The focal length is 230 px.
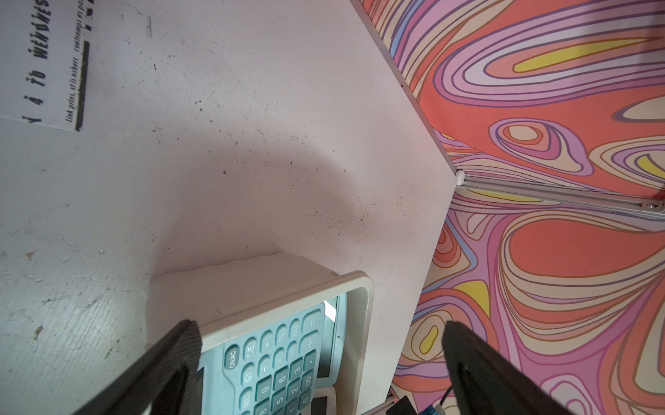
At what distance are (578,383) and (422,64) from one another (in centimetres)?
75.3

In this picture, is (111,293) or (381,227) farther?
(381,227)

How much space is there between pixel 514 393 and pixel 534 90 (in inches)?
20.87

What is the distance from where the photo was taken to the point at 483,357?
71 mm

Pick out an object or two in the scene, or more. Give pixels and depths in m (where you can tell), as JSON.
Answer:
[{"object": "box", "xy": [251, 280]}, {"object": "blue calculator", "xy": [280, 359], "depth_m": 0.205}]

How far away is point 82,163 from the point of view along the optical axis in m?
0.19

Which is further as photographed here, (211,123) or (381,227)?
(381,227)

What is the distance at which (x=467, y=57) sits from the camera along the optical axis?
40.5cm

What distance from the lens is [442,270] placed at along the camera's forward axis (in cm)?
79.2

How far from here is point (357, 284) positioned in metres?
0.24

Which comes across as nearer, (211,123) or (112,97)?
(112,97)

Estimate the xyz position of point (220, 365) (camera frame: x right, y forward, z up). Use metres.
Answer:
(-0.082, 0.169, -0.110)

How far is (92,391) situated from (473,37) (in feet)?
2.08

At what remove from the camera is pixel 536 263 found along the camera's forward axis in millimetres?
646

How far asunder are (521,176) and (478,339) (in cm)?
79.9

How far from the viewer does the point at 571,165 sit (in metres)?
0.56

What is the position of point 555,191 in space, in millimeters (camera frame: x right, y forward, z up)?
(630, 660, 33)

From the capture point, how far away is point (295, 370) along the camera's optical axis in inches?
8.76
